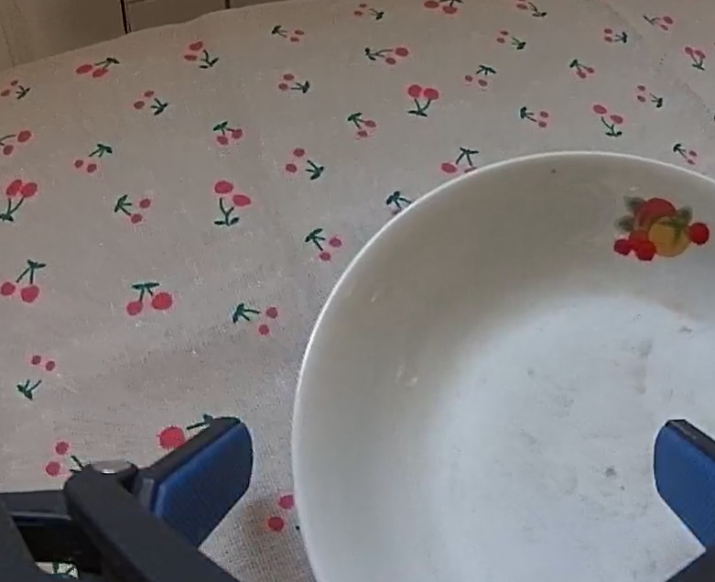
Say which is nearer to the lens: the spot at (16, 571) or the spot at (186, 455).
The spot at (16, 571).
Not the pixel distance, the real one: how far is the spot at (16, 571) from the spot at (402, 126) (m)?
0.198 m.
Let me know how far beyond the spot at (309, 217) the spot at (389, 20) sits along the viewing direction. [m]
0.059 m.
